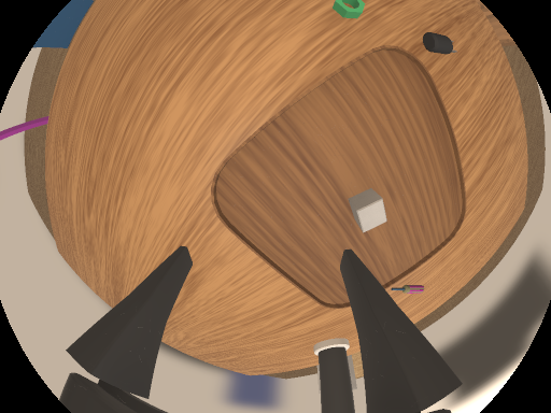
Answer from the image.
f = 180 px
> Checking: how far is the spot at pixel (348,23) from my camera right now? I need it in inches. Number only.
3.7
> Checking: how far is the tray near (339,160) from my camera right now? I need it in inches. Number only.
6.1
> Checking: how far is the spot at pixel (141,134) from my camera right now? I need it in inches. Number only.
5.9
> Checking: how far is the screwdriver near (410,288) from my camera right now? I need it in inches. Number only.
8.9
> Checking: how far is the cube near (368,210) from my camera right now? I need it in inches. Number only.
5.7
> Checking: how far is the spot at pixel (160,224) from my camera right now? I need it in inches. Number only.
7.9
